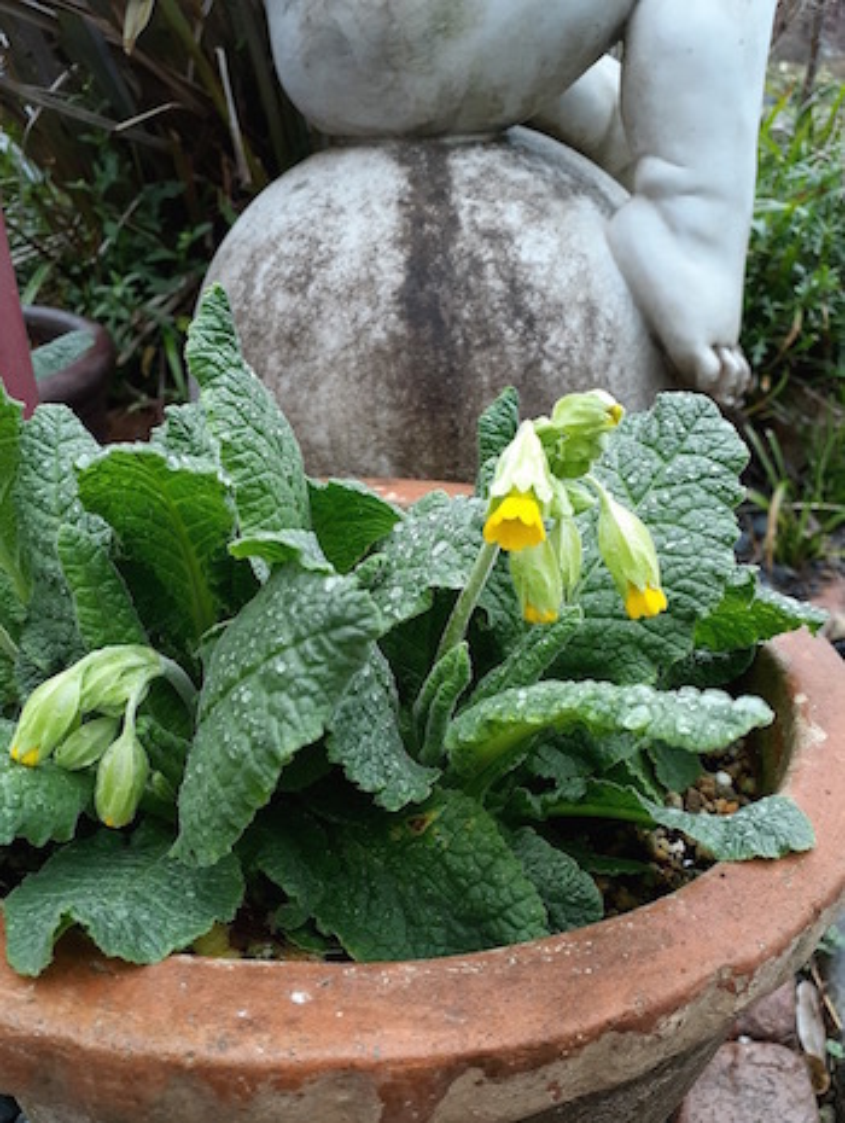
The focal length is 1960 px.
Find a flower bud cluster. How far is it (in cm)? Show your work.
Position in the image: (554, 508)
Edge pixels: (544, 419), (633, 619)
Apparent span = sqrt((633 - 544)^2 + (619 - 419)^2) = 219 px
Real span: about 6.1 cm
Distance from the camera = focal length * real span / apparent span = 1960 * 6.1 / 219 = 54.6 cm
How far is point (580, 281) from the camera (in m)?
0.920
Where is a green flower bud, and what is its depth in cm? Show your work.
Position in the image: (631, 559)
Edge pixels: (602, 489), (650, 614)
Apparent span = sqrt((650 - 602)^2 + (614 - 489)^2) = 134 px
Real span: about 3.8 cm
Distance from the camera = focal length * real span / apparent span = 1960 * 3.8 / 134 = 55.6 cm
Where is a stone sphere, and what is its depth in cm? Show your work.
Position in the image: (430, 298)
Edge pixels: (237, 317), (619, 274)
Apparent span = sqrt((619 - 237)^2 + (317 - 274)^2) = 384 px
Real span: about 18.1 cm
Distance from the camera = focal length * real span / apparent span = 1960 * 18.1 / 384 = 92.4 cm
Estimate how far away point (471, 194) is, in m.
0.926
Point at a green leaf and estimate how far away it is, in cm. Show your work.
Position in the image: (599, 716)
Edge pixels: (450, 732), (768, 708)
Apparent span = sqrt((768 - 450)^2 + (732 - 708)^2) = 319 px
Real span: about 8.8 cm
Distance from the camera = focal length * real span / apparent span = 1960 * 8.8 / 319 = 54.1 cm
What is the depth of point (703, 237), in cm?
91.3
